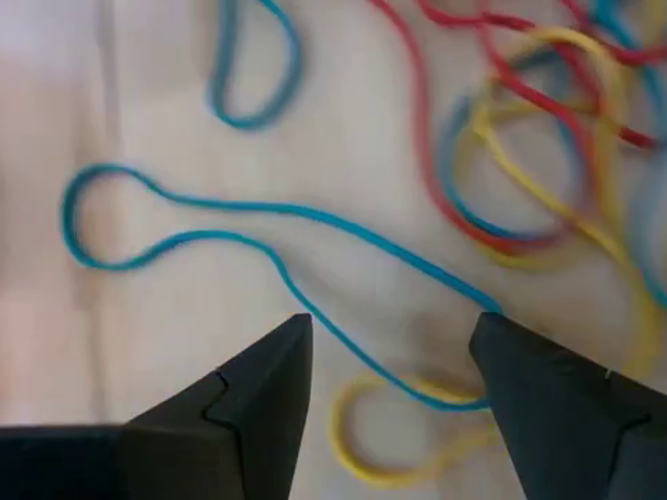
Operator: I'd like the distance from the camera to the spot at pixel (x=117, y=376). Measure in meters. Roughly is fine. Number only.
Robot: 0.12
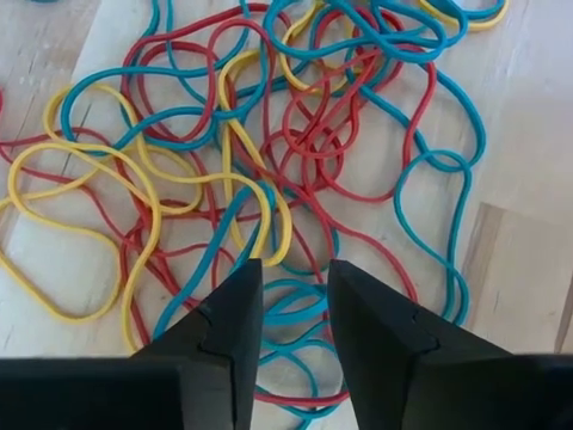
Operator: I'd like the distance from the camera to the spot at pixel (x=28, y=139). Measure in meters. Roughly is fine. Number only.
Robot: 0.15
